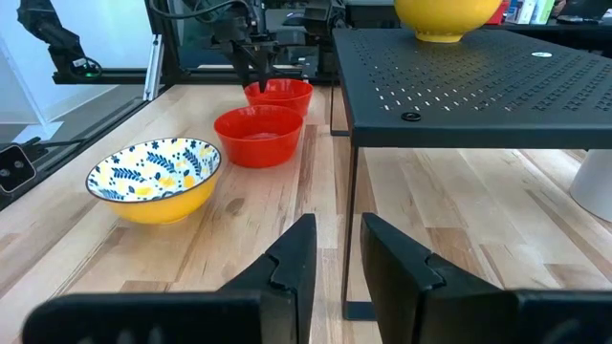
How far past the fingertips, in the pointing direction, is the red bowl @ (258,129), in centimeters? It's 36.6 cm.
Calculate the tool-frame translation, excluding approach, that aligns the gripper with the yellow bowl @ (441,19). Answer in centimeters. Move 12.1 cm to the right and 9.2 cm up.
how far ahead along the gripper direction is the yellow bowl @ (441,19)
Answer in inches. Looks like 9.9 in.
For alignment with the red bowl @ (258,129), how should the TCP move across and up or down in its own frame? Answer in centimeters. To center the red bowl @ (258,129) on the tool axis, the gripper moves 8.9 cm to the left and 4.7 cm down.
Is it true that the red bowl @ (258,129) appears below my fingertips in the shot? No.
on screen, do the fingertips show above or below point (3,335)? The fingertips appear above point (3,335) in the camera image.
